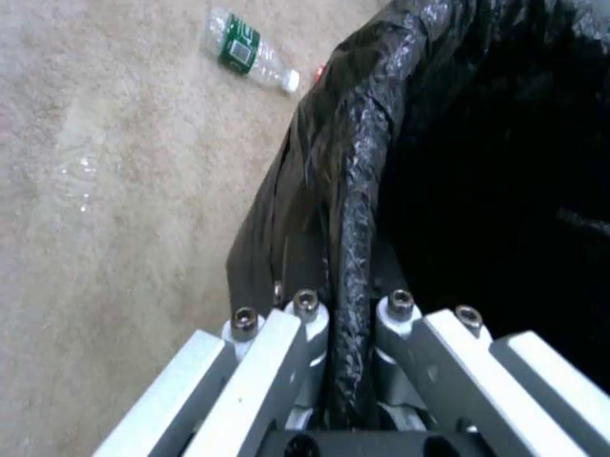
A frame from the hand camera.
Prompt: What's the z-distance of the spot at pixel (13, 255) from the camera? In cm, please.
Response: 31.1 centimetres

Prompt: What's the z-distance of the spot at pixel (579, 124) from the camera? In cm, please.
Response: 17.1 centimetres

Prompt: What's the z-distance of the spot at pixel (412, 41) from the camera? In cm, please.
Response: 11.8 centimetres

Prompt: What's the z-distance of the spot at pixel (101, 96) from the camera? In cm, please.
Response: 41.6 centimetres

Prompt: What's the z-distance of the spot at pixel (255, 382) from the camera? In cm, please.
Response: 6.8 centimetres

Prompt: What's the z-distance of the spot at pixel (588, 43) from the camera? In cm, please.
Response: 14.6 centimetres

